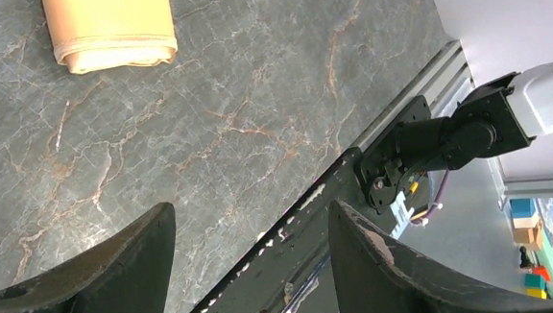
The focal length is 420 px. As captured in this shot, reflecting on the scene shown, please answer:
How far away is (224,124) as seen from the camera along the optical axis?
0.34 m

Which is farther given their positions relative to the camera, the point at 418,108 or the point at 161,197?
the point at 418,108

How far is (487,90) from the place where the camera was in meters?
0.43

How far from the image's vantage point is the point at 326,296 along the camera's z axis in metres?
0.41

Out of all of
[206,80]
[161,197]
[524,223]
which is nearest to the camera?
[161,197]

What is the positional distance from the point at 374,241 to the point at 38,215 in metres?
0.21

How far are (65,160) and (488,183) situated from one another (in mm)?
701

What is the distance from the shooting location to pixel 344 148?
458 mm

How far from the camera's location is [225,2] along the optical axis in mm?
359

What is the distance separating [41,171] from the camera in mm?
241

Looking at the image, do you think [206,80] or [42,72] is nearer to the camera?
[42,72]

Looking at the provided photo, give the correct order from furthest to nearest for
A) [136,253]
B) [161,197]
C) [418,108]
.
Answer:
[418,108]
[161,197]
[136,253]

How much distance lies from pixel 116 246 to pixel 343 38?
1.407 ft

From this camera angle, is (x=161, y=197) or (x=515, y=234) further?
(x=515, y=234)

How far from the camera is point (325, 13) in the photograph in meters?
0.46

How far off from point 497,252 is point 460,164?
1.215 feet

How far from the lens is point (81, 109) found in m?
0.26

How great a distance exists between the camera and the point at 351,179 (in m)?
0.46

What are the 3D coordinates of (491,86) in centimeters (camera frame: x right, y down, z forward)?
(22.2, -7.2, 44.1)

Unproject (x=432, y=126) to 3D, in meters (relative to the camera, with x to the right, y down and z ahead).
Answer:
(0.177, -0.034, 0.481)

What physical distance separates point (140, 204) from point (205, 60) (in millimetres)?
129

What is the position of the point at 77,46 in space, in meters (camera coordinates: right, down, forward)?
(-0.118, -0.065, 0.239)

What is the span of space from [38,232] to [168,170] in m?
0.10
